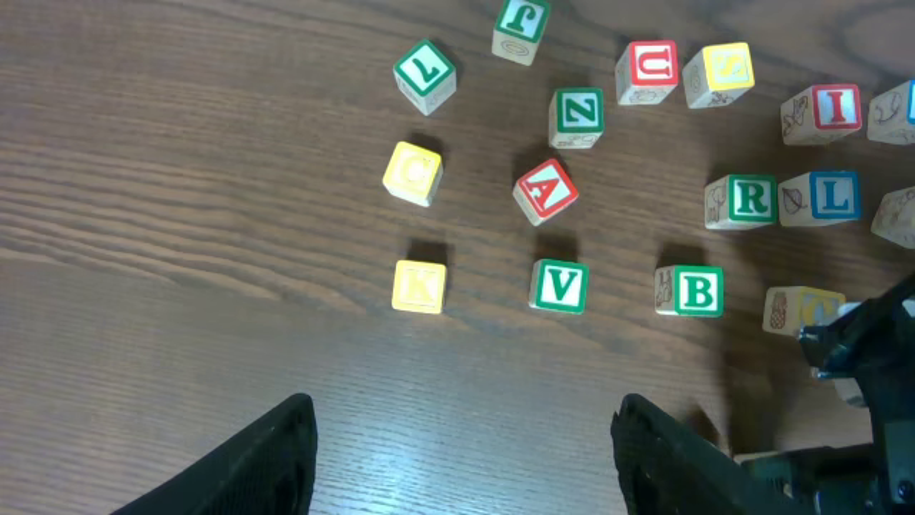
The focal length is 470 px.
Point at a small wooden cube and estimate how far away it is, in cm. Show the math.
Position in the image: (423, 70)
Edge pixels: (405, 56), (447, 97)
Size in pixels = sqrt((447 - 405)**2 + (97 - 56)**2) = 59 px
True size ~ 3.8 cm
Depth = focal length * true size / size in pixels = 470 * 3.8 / 59 = 30.3 cm
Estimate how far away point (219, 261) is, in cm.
31.8
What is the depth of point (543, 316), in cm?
31.2
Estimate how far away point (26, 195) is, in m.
0.325
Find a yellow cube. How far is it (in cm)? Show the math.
Position in the image: (415, 172)
Edge pixels: (404, 199), (423, 148)
Size in pixels = sqrt((423 - 404)**2 + (199 - 148)**2) = 54 px
True size ~ 3.4 cm
Depth = focal length * true size / size in pixels = 470 * 3.4 / 54 = 29.6 cm
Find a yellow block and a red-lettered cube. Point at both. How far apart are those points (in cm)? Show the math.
Yellow block: pixel (418, 298), depth ~ 28.4 cm
Red-lettered cube: pixel (545, 193), depth ~ 28.8 cm
Offset in the image plane ~ 10.1 cm
Depth offset = 28.8 - 28.4 = 0.4 cm
Total distance = sqrt(offset in the image plane**2 + depth offset**2) = sqrt(10.1**2 + 0.4**2) = 10.1 cm
